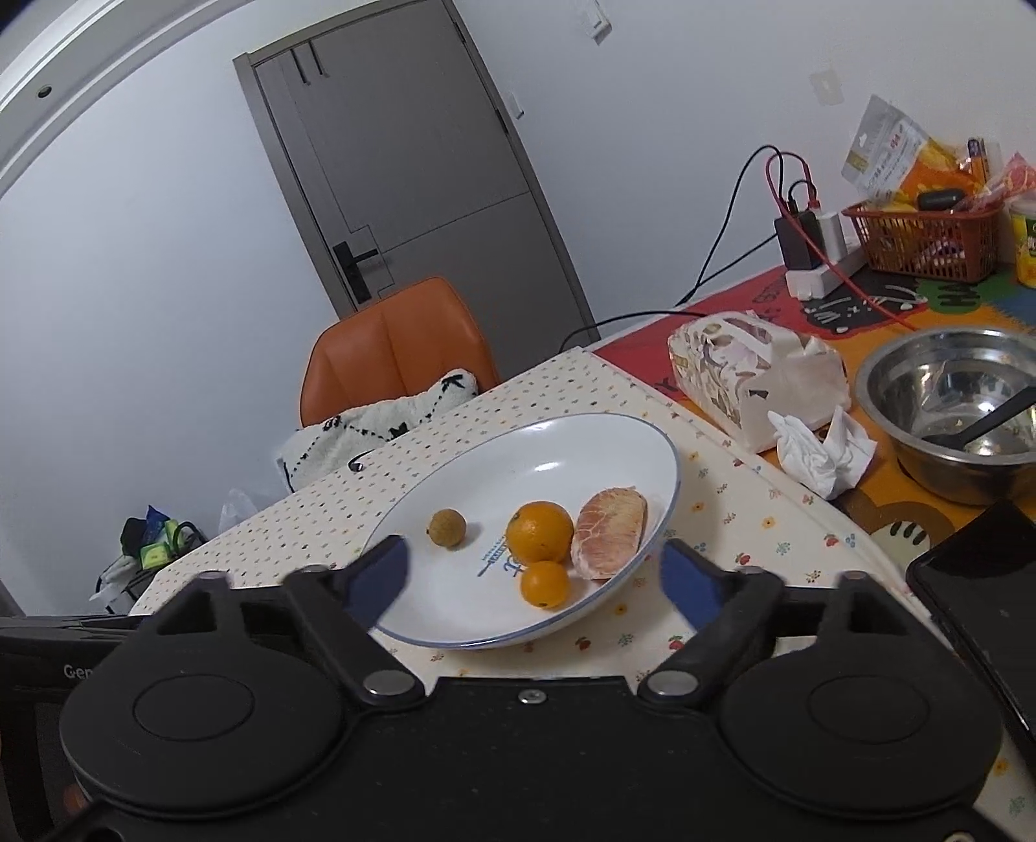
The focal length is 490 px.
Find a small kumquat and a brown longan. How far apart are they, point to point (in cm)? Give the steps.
Small kumquat: pixel (546, 583), depth ≈ 23.5 cm
Brown longan: pixel (447, 528), depth ≈ 31.8 cm
Difference across the image ≈ 6.5 cm
Depth difference = 31.8 − 23.5 = 8.3 cm
Distance = √(difference across the image² + depth difference²) = √(6.5² + 8.3²) = 10.5 cm
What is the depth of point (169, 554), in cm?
148.3
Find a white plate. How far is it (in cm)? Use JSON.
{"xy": [454, 622], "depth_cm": 25.9}
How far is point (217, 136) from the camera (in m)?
1.302
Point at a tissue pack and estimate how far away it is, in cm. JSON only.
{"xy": [755, 376], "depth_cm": 27.1}
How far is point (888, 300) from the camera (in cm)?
40.5
